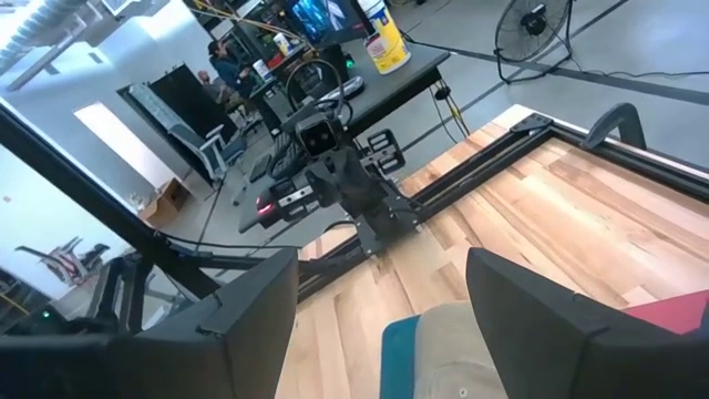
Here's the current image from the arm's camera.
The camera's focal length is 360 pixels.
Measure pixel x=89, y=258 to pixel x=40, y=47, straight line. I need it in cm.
I get 262.6 cm.

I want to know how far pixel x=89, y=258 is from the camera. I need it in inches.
Estimated at 178.6 in.

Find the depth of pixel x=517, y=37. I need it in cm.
Approximately 264.9 cm.

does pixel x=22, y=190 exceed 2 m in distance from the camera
Yes.

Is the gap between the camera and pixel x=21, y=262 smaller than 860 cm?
Yes.

